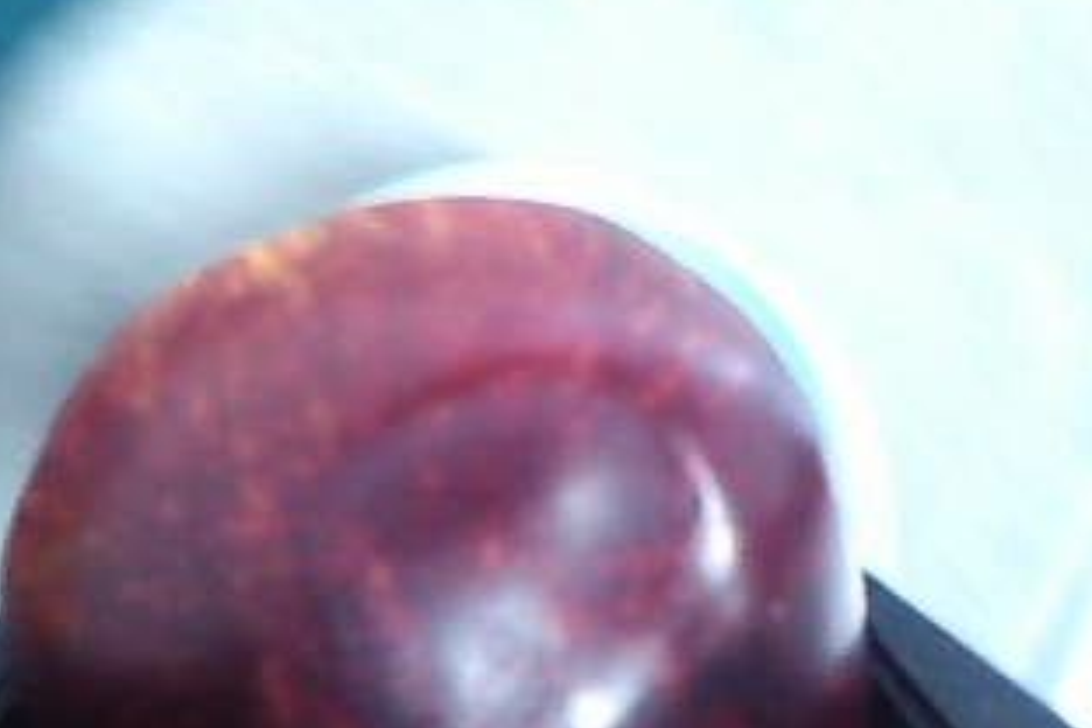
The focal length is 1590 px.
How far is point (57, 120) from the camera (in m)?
0.340
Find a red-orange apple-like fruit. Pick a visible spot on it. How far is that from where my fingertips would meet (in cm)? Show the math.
Where the fingertips would meet: at (470, 615), depth ≈ 12.3 cm
Red-orange apple-like fruit: at (435, 607), depth ≈ 8.1 cm
Forward = object depth − fingertip depth = 8.1 − 12.3 = -4.2 cm
Right of the fingertips ≈ -0.2 cm
Down from the fingertips ≈ -1.1 cm
Straight-line distance = √(forward² + right² + down²) = √((-4.2)² + (-0.2)² + (-1.1)²) = 4.3 cm
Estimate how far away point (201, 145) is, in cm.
34.6
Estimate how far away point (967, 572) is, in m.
0.356
